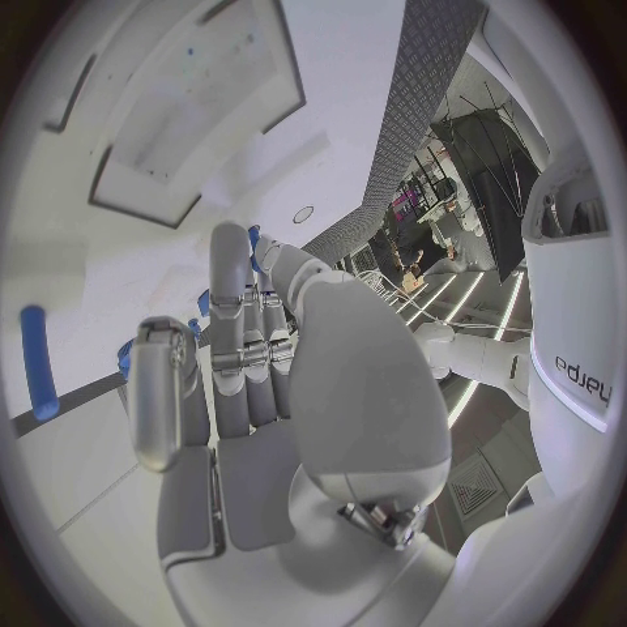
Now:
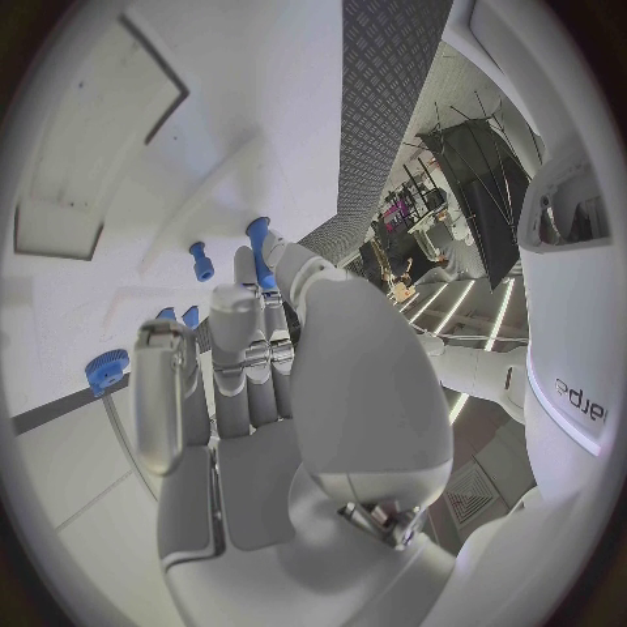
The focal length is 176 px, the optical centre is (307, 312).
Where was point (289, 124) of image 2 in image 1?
[345, 120]
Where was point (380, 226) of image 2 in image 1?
[390, 215]
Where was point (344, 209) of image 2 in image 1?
[368, 198]
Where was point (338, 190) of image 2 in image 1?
[368, 179]
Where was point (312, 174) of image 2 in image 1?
[352, 164]
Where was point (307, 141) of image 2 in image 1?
[354, 135]
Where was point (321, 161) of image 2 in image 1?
[361, 153]
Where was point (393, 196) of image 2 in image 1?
[403, 185]
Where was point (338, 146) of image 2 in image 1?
[375, 141]
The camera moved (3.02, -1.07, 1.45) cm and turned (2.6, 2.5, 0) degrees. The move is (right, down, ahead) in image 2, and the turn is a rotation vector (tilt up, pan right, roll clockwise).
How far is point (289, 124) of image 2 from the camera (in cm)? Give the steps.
In image 1: (345, 120)
Lens distortion: too large to triangulate
Depth ≈ 7.5 cm
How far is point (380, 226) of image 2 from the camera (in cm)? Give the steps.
In image 1: (390, 215)
Lens distortion: too large to triangulate
Depth ≈ 217.6 cm
